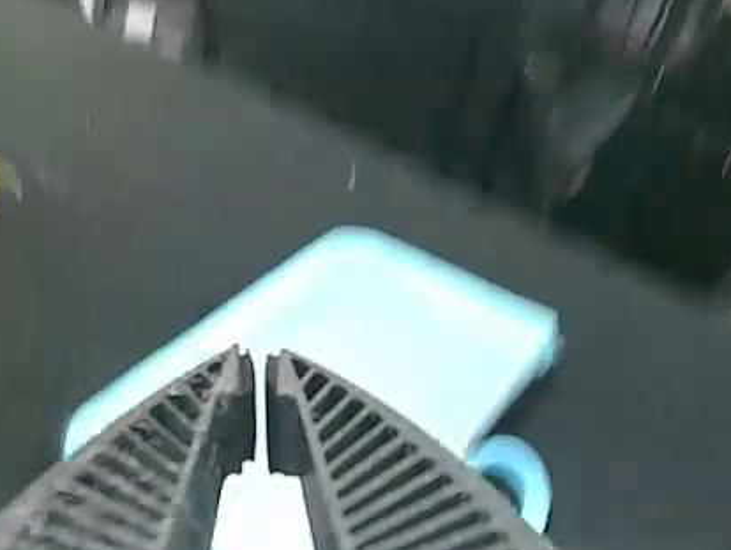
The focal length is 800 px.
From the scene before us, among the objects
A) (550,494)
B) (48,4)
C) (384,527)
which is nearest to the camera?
(384,527)

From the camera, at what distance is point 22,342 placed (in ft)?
1.103

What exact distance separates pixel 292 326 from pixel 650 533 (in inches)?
6.77

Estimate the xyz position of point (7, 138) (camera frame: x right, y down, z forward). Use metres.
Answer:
(-0.205, -0.078, 0.446)

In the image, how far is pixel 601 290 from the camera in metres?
0.447

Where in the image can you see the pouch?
(345,324)

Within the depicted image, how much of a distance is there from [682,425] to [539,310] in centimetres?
8.5

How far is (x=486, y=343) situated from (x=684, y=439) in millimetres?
95

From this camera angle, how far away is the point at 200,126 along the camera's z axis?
0.497 metres

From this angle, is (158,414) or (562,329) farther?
(562,329)

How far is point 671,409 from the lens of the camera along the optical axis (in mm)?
389

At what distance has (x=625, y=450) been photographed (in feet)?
1.194

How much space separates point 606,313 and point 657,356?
0.109ft

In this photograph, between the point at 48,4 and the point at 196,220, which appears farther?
the point at 48,4

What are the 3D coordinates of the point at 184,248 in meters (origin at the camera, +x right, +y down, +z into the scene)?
(-0.092, -0.013, 0.404)

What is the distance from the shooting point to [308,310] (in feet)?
1.270

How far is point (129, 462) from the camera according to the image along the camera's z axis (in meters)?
0.100

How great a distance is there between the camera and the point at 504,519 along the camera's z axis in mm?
92
